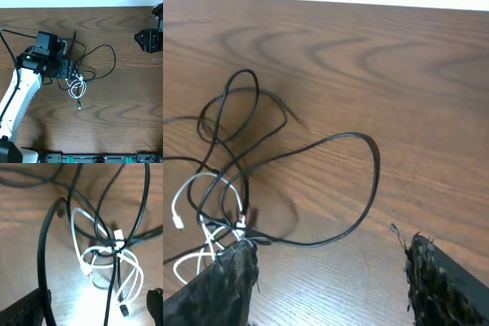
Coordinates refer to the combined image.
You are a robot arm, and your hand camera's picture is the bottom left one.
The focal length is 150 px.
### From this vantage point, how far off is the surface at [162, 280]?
26.2cm.

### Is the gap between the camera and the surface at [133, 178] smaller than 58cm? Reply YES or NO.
YES.

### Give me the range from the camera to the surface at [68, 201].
24.2cm.

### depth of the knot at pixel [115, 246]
24.9cm.

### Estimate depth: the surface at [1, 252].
24.2cm.

